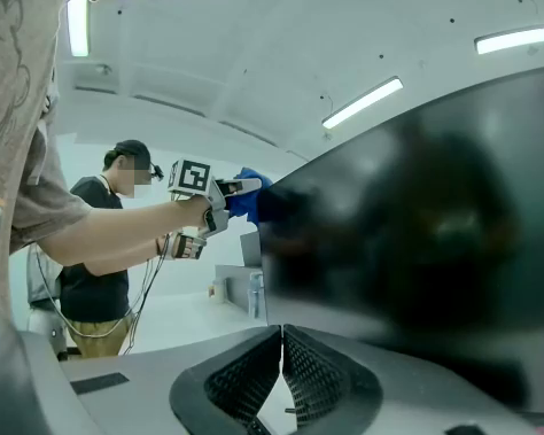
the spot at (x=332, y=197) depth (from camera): 10 inches.
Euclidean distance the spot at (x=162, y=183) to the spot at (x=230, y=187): 81 inches.
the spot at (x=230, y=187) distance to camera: 15 inches.
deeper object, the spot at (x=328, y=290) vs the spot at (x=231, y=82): The spot at (x=231, y=82).
